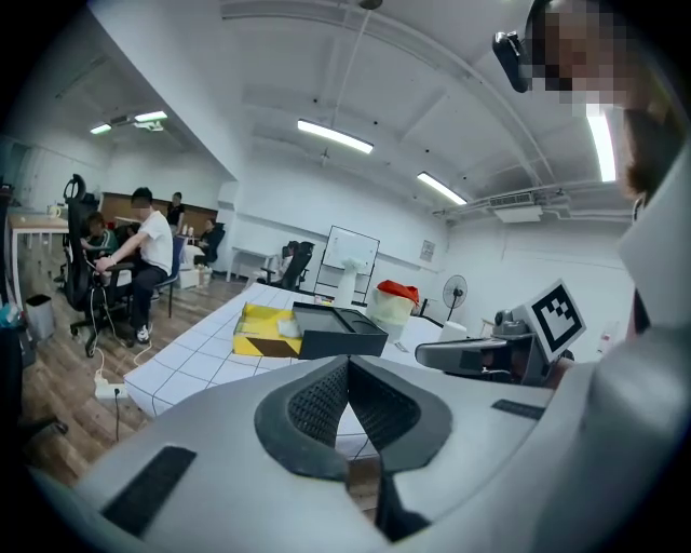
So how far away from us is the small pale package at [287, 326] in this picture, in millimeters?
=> Roughly 473 mm.
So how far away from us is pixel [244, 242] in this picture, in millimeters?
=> Roughly 3211 mm.
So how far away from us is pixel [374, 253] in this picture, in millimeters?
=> Roughly 3814 mm.
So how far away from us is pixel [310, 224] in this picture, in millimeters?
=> Roughly 3487 mm.
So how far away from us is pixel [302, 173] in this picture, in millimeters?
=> Roughly 3289 mm.
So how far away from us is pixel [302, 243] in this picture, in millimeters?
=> Roughly 2251 mm.
